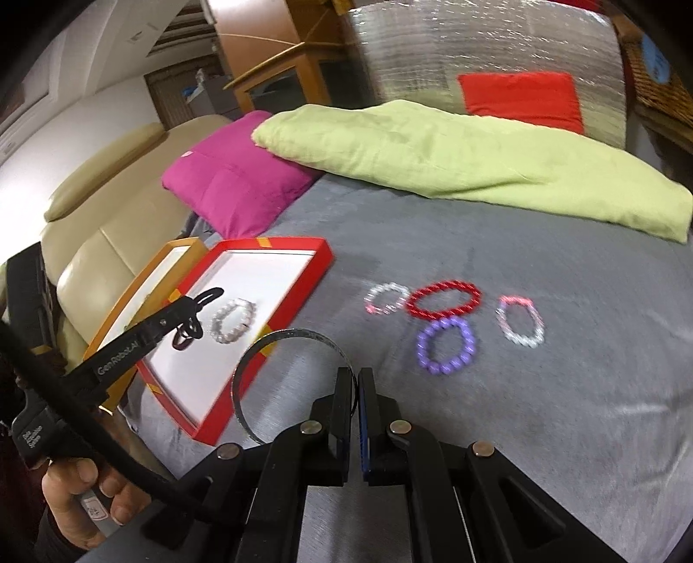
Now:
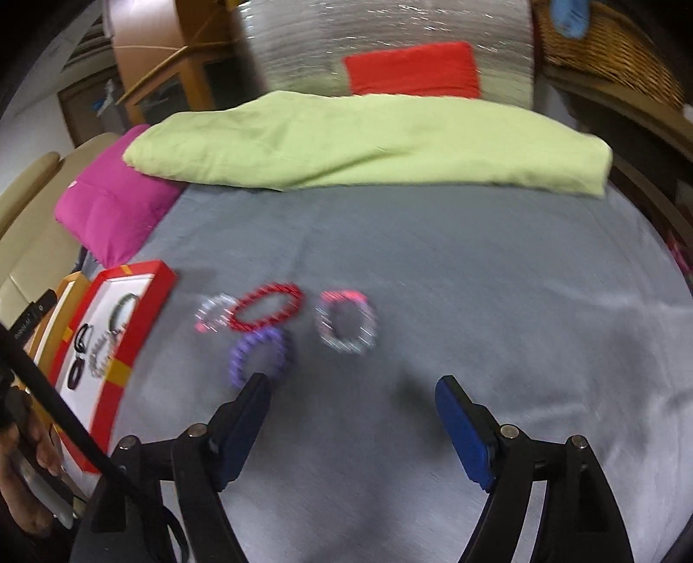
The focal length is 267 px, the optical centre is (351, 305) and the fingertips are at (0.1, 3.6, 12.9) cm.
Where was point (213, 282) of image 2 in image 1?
[378, 269]
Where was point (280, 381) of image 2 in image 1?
[470, 364]
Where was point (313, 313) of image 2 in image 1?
[491, 311]
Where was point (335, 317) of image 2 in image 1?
[510, 316]
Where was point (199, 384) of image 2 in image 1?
[378, 362]
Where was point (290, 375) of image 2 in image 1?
[478, 360]
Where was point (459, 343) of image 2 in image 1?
[598, 348]
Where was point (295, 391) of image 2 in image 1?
[484, 373]
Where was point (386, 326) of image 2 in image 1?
[550, 329]
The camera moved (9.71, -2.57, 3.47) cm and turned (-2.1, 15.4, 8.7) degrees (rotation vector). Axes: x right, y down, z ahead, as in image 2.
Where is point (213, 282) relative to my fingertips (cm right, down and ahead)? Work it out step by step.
In image 1: (378, 269)
Lens distortion: too large to triangulate
Depth by eye ≈ 27.3 cm
Right of the camera ≈ -15.6 cm
Down from the camera ≈ -2.6 cm
Offset = (right, down, depth) - fingertips = (-15.6, -2.6, 27.3) - (0.1, 3.6, 12.9) = (-15.7, -6.2, 14.4) cm
Would the fingertips close on that exact spot? no
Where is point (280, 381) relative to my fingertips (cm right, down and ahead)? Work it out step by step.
In image 1: (470, 364)
Lens distortion: too large to triangulate
Depth by eye ≈ 18.4 cm
Right of the camera ≈ -5.1 cm
Down from the camera ≈ 5.5 cm
Offset = (right, down, depth) - fingertips = (-5.1, 5.5, 18.4) - (0.1, 3.6, 12.9) = (-5.2, 1.9, 5.5) cm
Would the fingertips close on that exact spot? no
